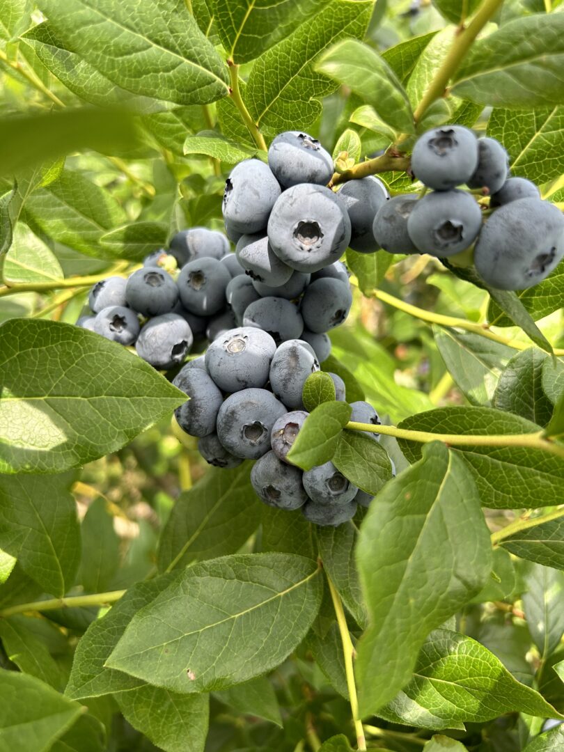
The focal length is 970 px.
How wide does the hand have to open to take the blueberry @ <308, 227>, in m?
0.017 m
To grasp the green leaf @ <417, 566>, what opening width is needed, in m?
0.022 m
